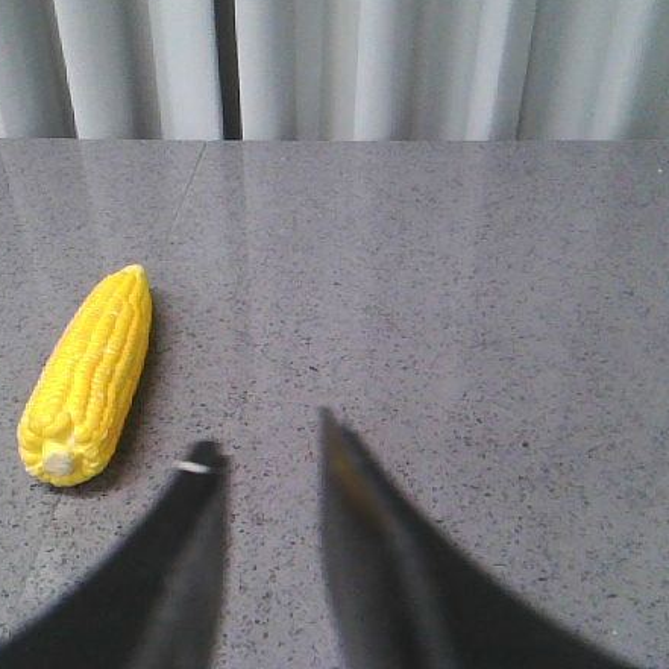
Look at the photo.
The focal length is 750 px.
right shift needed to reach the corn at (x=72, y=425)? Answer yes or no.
no
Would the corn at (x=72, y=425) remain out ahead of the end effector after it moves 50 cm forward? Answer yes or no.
no
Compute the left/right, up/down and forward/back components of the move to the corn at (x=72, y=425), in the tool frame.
9.6 cm left, 11.6 cm down, 21.2 cm forward
